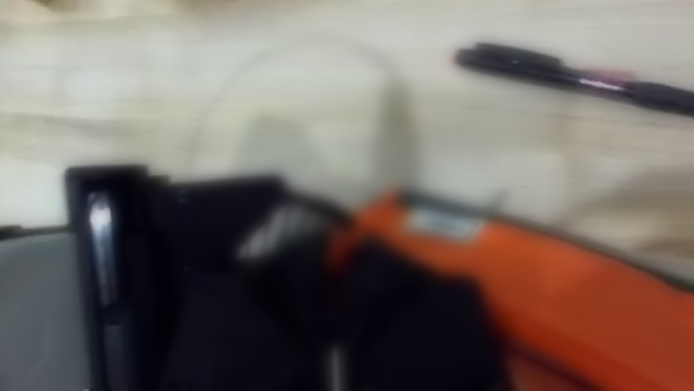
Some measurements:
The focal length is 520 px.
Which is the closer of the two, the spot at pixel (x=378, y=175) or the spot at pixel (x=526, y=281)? spot at pixel (x=526, y=281)
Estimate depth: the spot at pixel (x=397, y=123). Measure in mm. 318
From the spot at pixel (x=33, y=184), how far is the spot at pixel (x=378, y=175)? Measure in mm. 365
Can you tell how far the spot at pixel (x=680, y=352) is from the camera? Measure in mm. 164
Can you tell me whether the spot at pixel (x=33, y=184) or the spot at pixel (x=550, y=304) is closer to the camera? spot at pixel (x=550, y=304)
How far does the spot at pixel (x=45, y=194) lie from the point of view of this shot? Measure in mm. 478
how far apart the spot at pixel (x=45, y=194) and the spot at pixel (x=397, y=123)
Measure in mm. 356
